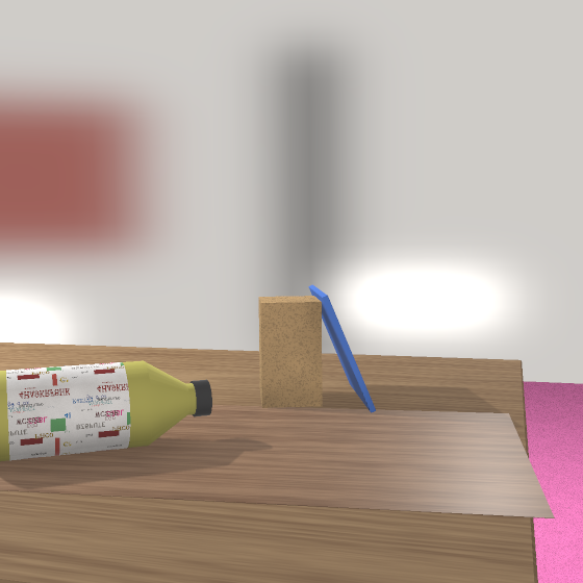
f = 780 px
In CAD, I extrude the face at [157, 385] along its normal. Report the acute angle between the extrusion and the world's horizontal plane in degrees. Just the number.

31

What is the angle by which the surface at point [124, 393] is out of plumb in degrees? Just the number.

28

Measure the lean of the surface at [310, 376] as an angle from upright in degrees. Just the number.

0

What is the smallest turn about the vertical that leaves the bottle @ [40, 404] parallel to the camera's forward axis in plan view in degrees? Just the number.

70

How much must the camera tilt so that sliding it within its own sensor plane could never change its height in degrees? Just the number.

85

